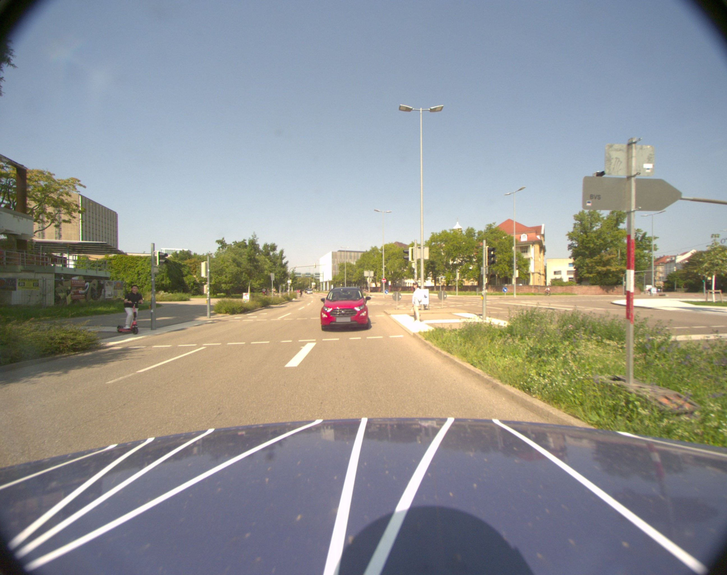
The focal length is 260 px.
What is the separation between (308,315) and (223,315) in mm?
5524

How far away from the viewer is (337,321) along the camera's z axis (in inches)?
342

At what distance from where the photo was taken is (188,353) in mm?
7123

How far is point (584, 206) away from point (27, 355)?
34.1 feet

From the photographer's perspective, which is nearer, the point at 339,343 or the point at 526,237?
the point at 339,343

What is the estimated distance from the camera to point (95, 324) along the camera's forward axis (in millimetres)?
11848

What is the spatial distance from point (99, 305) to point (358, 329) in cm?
1894

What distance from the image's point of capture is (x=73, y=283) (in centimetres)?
1531

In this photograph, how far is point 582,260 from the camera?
224 feet

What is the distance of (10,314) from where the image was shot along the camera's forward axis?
12394 mm

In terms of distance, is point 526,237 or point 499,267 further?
point 526,237

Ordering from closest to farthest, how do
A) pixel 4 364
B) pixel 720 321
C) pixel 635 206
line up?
pixel 635 206, pixel 4 364, pixel 720 321

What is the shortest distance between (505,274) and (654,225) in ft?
229

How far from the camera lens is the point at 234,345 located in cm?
802

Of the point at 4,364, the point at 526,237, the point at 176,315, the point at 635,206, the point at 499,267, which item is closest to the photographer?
the point at 635,206

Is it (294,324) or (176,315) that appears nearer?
(294,324)

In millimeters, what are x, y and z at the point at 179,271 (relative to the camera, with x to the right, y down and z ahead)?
(-29748, -3104, 40972)

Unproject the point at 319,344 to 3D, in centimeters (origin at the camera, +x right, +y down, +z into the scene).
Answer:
(-136, 164, 769)

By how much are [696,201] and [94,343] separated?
23.8 meters

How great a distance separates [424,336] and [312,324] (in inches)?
243

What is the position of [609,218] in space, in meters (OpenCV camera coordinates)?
(2.55, -0.75, 2.66)

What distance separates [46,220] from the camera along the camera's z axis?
33646mm

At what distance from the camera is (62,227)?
110 ft
